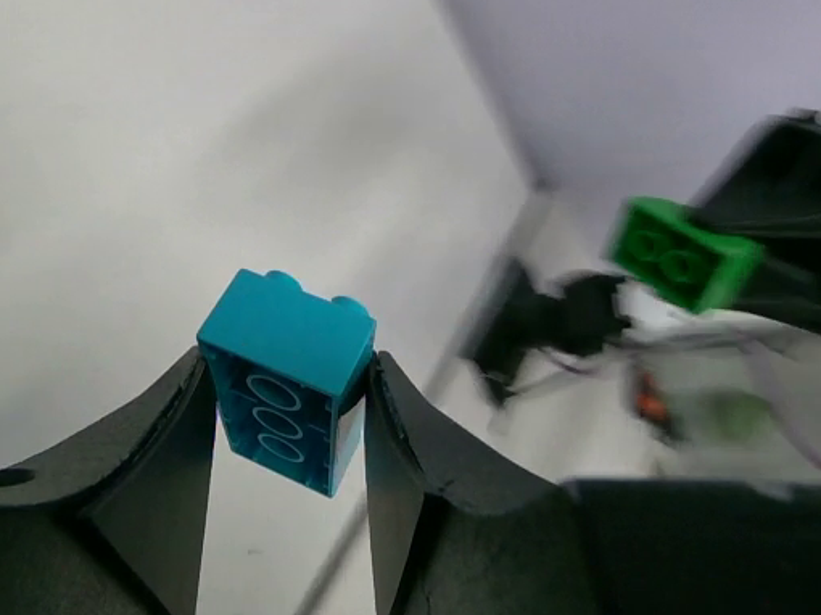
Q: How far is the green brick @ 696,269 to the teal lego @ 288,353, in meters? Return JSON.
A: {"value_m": 0.208}
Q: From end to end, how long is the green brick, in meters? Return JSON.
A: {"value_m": 0.055}
